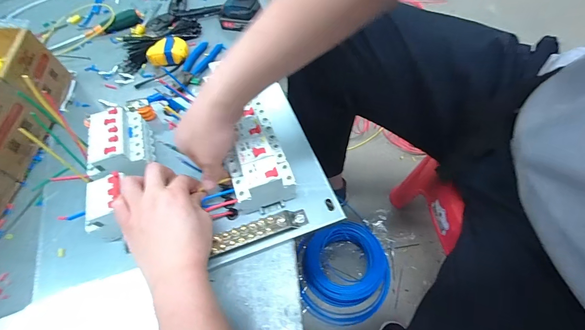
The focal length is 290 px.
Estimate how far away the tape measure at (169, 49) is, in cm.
62.5
